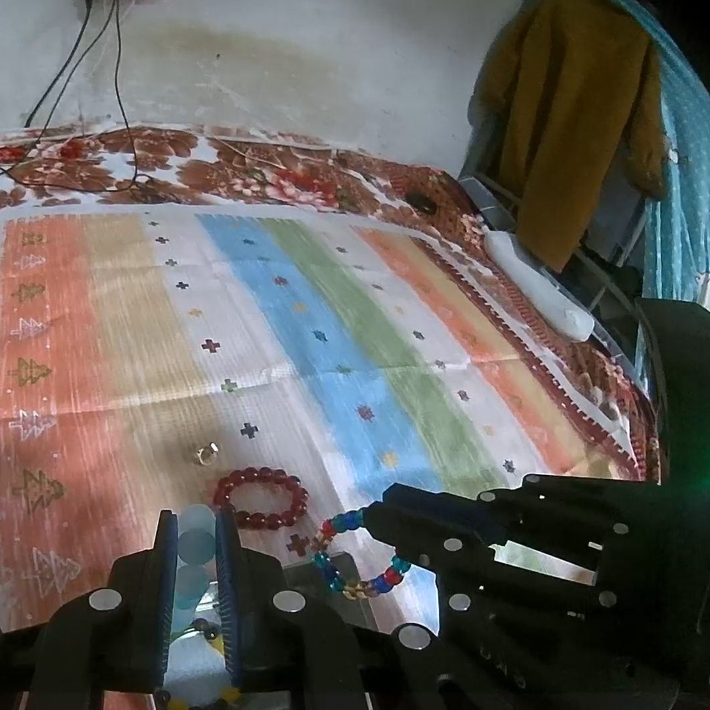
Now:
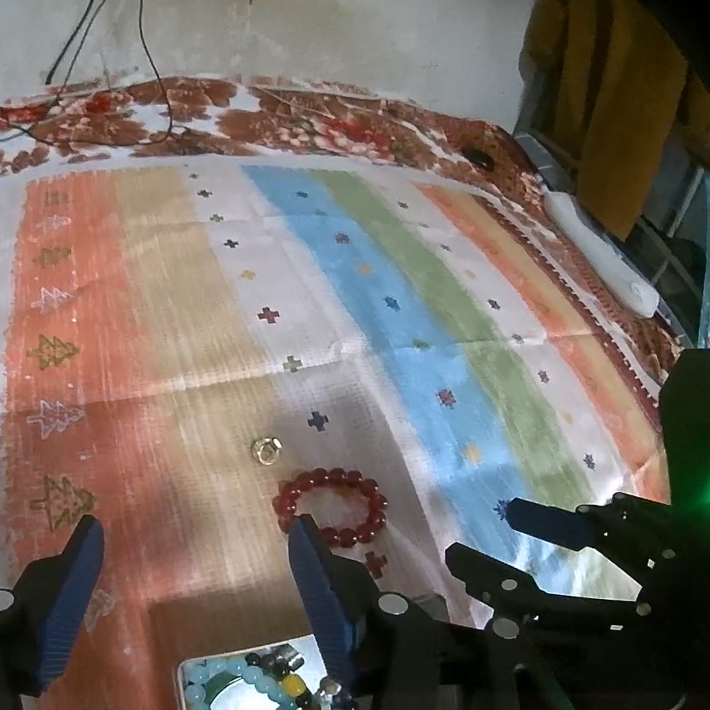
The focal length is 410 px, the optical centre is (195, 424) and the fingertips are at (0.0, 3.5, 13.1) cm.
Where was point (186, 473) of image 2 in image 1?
[139, 471]
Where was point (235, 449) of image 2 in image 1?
[179, 453]
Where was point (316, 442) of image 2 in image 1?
[247, 447]
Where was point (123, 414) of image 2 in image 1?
[88, 423]
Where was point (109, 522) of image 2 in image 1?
[76, 507]
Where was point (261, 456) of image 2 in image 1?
[201, 458]
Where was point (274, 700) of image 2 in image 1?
[214, 654]
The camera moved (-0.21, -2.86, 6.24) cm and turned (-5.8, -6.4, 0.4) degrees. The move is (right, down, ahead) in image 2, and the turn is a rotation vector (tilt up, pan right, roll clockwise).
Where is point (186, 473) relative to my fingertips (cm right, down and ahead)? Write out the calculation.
Same point in image 1: (139, 471)
Lens distortion: small
Corrected for the turn = (139, 471) rotated by (5.8, 6.4, -0.4) degrees = (186, 429)
Parallax in y = 429 - 473 = -44 px
Pixels from centre = 429 - 424 = 5 px
Depth = (focal length · move down - pixels from centre · move ahead) / parallax = (410 · (-2.86) - 5 · 6.24) / (-44) = (-1172.6 - 31.2) / (-44) = -1203.8 / (-44) = 27.4 cm
Right of the camera = (x - centre x) · depth / focal length = (186 - 195) · 27.4 / 410 = -0.6 cm
Down from the camera = (y - centre y) · depth / focal length = (473 - 424) · 27.4 / 410 = 3.3 cm
From the fingertips = (right, down, depth) - fingertips = (-0.6, 3.3, 27.4) - (0.0, 3.5, 13.1) = (-0.6, -0.2, 14.3) cm
Is that point where the fingertips would close? no
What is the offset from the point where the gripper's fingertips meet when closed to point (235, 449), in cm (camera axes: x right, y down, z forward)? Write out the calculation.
Same point in image 1: (179, 453)
Lens distortion: small
Corrected for the turn = (179, 453) rotated by (5.8, 6.4, -0.4) degrees = (225, 411)
Parallax in y = 411 - 449 = -38 px
Pixels from centre = 411 - 424 = -13 px
Depth = (focal length · move down - pixels from centre · move ahead) / parallax = (410 · (-2.86) - (-13) · 6.24) / (-38) = (-1172.6 - (-81.12)) / (-38) = -1091.48 / (-38) = 28.7 cm
Right of the camera = (x - centre x) · depth / focal length = (235 - 195) · 28.7 / 410 = 2.8 cm
Down from the camera = (y - centre y) · depth / focal length = (449 - 424) · 28.7 / 410 = 1.8 cm
From the fingertips = (right, down, depth) - fingertips = (2.8, 1.8, 28.7) - (0.0, 3.5, 13.1) = (2.8, -1.7, 15.6) cm
Is that point where the fingertips would close? no
